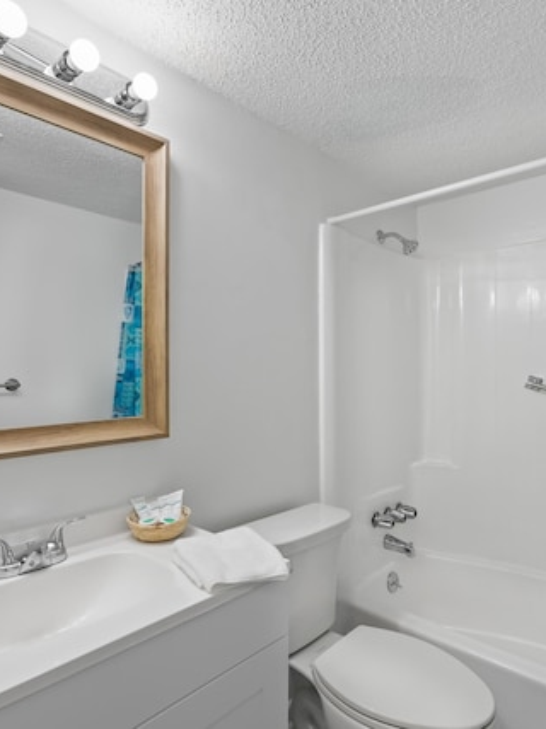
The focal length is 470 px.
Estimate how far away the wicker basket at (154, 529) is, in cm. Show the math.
Edges: (126, 526), (189, 520)
Physical size ≈ 16.8 cm
Size in the image = √((189 - 126)² + (526 - 520)²) = 63 px
Distance from the camera = focal length · physical size / size in the image = 470 · 16.8 / 63 = 125.3 cm
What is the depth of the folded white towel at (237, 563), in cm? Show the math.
Edges: (178, 567), (278, 550)
Physical size ≈ 24.0 cm
Size in the image = √((278 - 178)² + (567 - 550)²) = 101 px
Distance from the camera = focal length · physical size / size in the image = 470 · 24.0 / 101 = 111.7 cm
